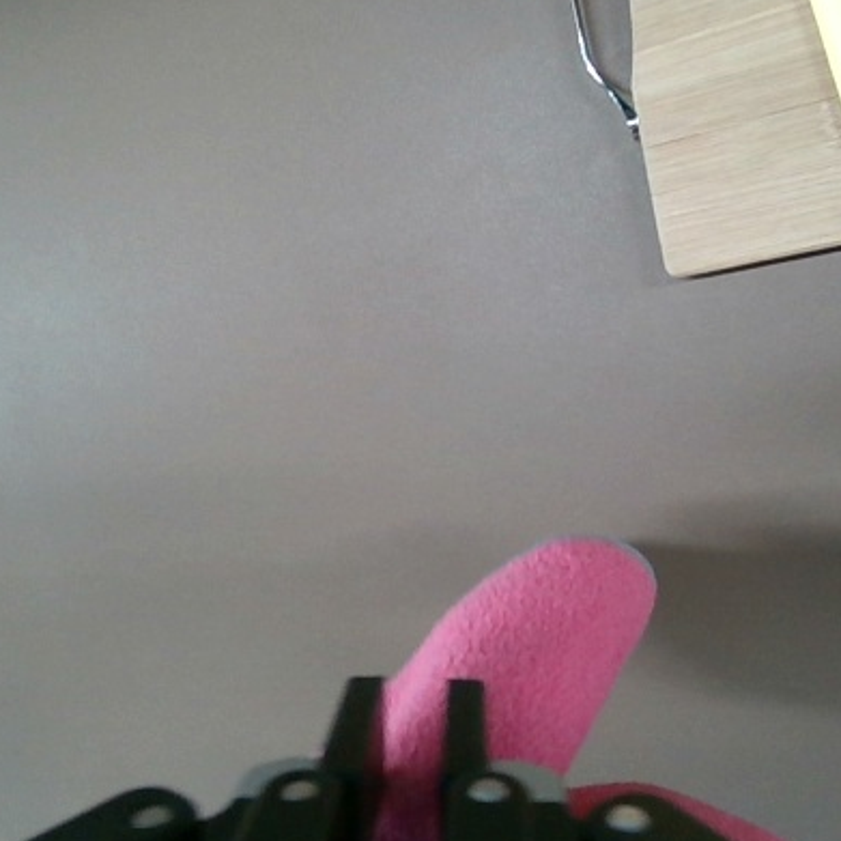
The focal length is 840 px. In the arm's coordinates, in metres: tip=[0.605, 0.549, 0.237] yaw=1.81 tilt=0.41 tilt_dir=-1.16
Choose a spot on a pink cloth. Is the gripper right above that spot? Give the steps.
Pink cloth: at (549, 629)
Going straight down, the gripper lands at: (417, 730)
Error right in the image ≈ 0.018 m
Error up in the image ≈ 0.012 m
Image right, in the arm's axes = (cos(yaw), sin(yaw)) = (cos(1.81), sin(1.81)) = (-0.237, 0.972)
Image up, in the arm's axes = (-sin(yaw), cos(yaw)) = (-0.972, -0.237)
Move = error right × image right + error up × image up = 0.018 × (-0.237, 0.972) + 0.012 × (-0.972, -0.237) = (-0.016, 0.015) m
Target = tip + move = (0.605, 0.549) + (-0.016, 0.015) = (0.589, 0.564) m
Distance to move = √((-0.016)² + 0.015²) = 0.022 m
Lined up (within 0.02 m)? 0.022 ≥ 0.02, so no
